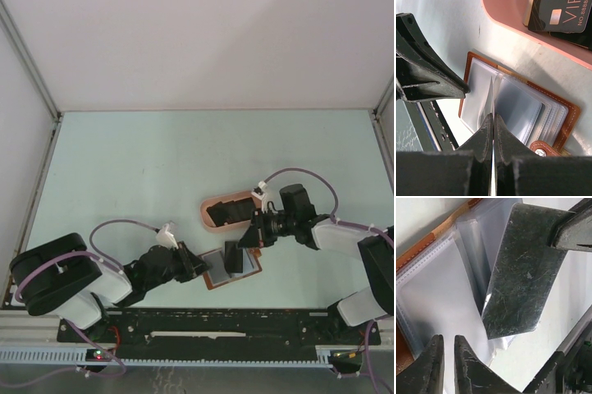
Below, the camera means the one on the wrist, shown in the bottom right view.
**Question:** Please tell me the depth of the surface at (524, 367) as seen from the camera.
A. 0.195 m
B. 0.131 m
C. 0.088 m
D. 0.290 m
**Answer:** D

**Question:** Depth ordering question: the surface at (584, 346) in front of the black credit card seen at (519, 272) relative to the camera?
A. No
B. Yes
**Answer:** A

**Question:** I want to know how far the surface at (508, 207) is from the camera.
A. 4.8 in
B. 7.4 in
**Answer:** B

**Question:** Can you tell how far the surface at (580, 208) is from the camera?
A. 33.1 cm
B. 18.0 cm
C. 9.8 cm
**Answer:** B

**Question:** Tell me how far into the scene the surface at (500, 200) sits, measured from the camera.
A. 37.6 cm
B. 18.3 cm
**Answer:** B

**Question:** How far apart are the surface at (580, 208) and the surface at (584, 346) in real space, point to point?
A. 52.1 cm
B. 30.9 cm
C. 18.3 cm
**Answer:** B

